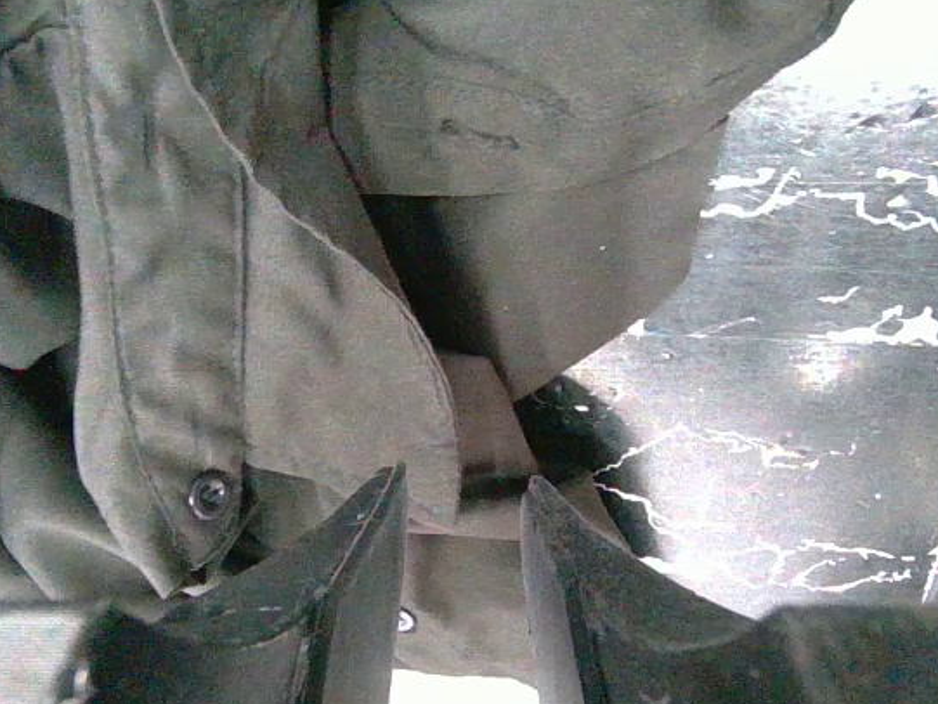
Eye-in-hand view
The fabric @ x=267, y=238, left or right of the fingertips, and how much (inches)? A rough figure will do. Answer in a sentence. In the left-right direction, the fabric @ x=267, y=238 is displaced from the claw by 2 in left.
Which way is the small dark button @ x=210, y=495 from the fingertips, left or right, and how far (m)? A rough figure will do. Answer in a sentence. Seen from the wrist camera, the small dark button @ x=210, y=495 is offset from the fingertips by 0.06 m left.
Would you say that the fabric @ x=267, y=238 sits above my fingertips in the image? Yes.
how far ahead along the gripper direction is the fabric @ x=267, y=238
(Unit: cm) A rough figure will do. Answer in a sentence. The forward offset of the fabric @ x=267, y=238 from the gripper's fingertips along the approach axis is 5 cm.
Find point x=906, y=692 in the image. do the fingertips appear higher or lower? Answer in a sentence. The fingertips are higher in the image.
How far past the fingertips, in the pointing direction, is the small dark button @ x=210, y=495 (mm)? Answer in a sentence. The along-axis distance from the fingertips to the small dark button @ x=210, y=495 works out to 11 mm.
